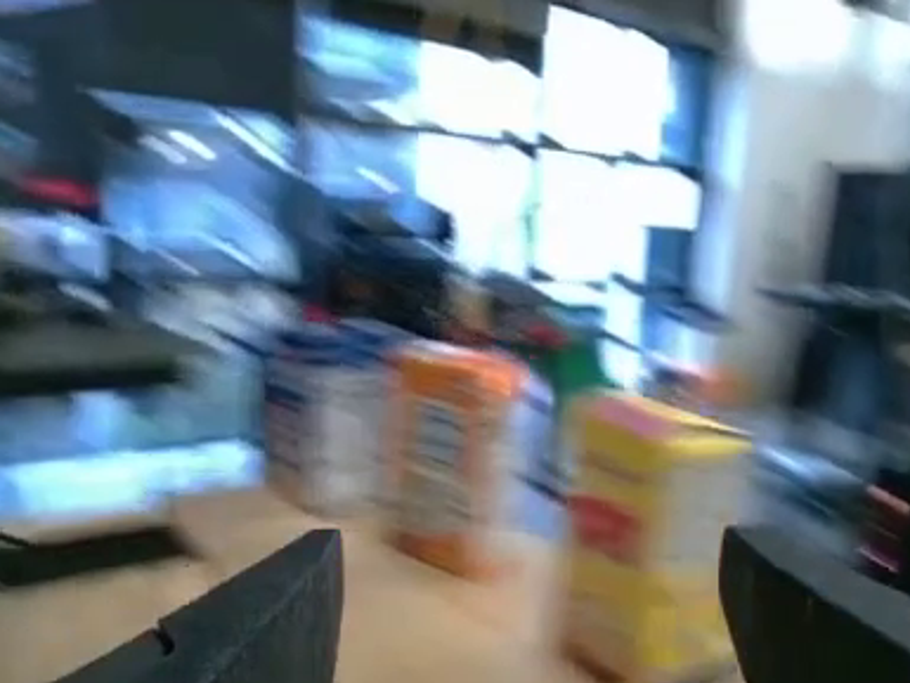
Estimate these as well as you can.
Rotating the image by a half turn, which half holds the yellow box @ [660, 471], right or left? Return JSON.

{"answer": "left"}

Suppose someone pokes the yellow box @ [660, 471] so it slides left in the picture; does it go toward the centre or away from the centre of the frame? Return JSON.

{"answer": "toward the centre"}

